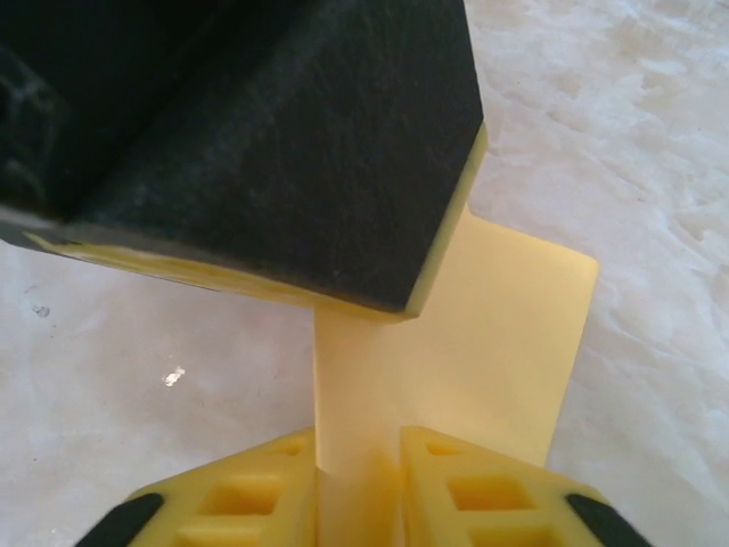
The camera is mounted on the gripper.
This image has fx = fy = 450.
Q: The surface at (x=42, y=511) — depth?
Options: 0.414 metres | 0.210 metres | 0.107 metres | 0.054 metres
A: 0.107 metres
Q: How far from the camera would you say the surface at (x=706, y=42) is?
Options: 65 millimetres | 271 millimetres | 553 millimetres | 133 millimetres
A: 271 millimetres
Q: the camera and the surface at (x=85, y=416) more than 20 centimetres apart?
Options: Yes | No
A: No
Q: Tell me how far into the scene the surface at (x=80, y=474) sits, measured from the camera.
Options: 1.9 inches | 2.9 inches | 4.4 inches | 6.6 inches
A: 4.4 inches
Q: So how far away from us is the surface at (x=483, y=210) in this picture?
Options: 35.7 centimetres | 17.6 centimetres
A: 17.6 centimetres
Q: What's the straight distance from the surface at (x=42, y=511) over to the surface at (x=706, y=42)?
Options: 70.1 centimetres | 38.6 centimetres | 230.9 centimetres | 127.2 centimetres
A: 38.6 centimetres
